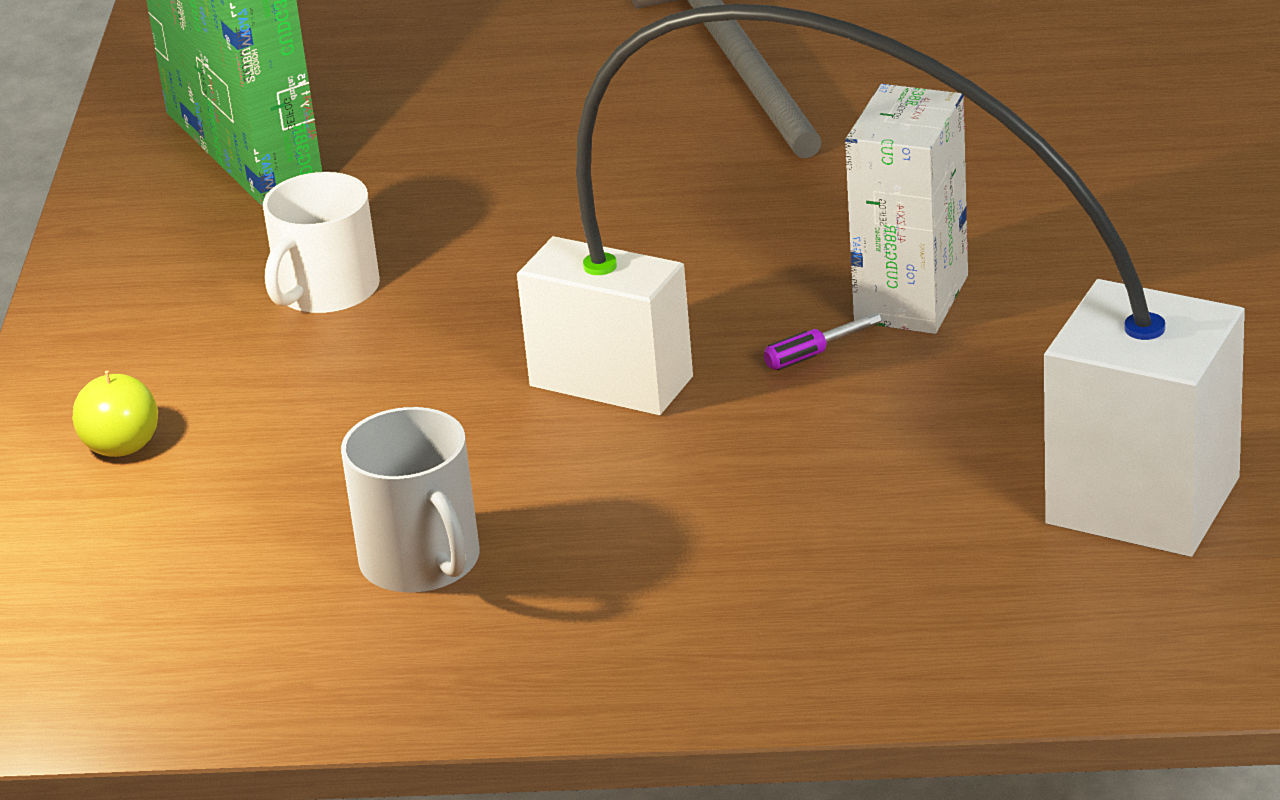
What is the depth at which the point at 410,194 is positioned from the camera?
276.7 centimetres

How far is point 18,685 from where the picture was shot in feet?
7.431

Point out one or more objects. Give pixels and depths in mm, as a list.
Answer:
- box (907, 206): 2477 mm
- mug (320, 243): 2591 mm

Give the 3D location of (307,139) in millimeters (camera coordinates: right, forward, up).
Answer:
(-274, 2757, 215)

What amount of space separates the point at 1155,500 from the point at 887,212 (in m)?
0.344

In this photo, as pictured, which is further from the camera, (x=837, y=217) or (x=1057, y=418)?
(x=837, y=217)

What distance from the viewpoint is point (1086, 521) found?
2306 millimetres

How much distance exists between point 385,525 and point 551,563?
0.124 m

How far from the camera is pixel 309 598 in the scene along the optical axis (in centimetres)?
232.1

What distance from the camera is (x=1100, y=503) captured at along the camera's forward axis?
7.519 ft

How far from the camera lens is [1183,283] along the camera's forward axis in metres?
2.566

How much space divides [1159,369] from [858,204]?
1.161ft

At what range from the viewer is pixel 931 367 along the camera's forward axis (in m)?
2.497

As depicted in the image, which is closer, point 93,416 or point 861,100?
point 93,416

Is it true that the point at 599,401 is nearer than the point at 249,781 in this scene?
No

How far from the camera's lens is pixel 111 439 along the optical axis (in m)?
2.451

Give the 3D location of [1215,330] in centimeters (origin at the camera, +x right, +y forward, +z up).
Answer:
(38.8, 224.9, 4.7)

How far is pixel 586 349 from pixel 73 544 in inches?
15.73
